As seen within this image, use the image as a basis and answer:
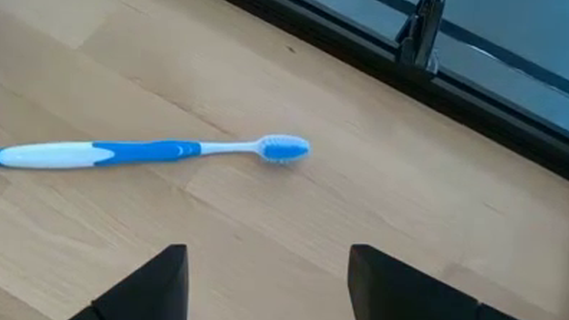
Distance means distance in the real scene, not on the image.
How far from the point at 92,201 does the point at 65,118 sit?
5.6 cm

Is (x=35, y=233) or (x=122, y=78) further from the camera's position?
(x=122, y=78)

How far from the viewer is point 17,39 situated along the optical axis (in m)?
0.276

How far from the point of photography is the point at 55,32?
0.287 meters

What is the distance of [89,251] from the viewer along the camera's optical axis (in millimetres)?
225

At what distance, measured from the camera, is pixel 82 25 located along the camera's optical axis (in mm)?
295

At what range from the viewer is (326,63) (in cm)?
33.0

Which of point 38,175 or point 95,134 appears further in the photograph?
point 95,134

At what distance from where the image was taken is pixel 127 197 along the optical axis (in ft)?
0.802

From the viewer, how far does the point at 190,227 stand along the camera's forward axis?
0.246 meters

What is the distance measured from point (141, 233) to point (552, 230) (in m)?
0.251

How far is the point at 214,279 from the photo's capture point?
23.5 centimetres

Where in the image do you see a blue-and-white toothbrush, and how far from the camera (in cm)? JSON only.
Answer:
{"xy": [138, 151], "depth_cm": 25.1}

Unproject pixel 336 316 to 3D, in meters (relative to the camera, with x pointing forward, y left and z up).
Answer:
(0.243, -0.027, -0.082)

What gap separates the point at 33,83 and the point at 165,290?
0.238m

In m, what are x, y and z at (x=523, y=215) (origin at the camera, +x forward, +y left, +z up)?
(0.308, -0.148, -0.036)

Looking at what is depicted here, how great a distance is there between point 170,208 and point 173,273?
0.555 ft

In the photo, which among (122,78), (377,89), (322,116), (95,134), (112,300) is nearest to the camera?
(112,300)
